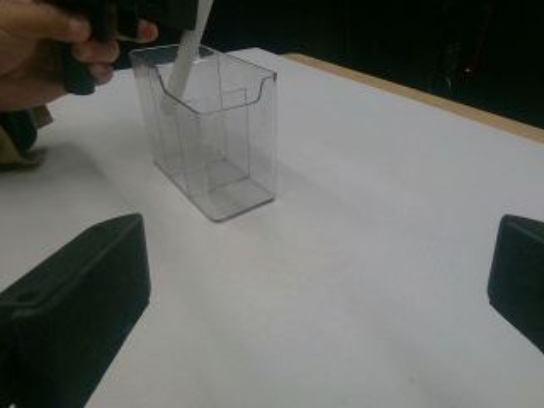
Relative to the camera, the box at pixel (215, 145) sits at a depth of 25.0 cm.
Relative to the camera, the surface at (249, 113) sits at a depth of 25.3 cm.
Relative to the camera, the surface at (107, 107) sits at a depth of 47.9 cm.
Relative to the camera, the surface at (364, 152) sits at a depth of 38.4 cm.
Relative to the camera, the surface at (374, 165) sits at a depth of 36.1 cm.
Relative to the camera, the surface at (351, 172) sits at a depth of 34.9 cm.
The distance between the camera and the surface at (512, 96) comes out to 175.8 cm.
The scene depth at the surface at (385, 70) is 180.6 cm.
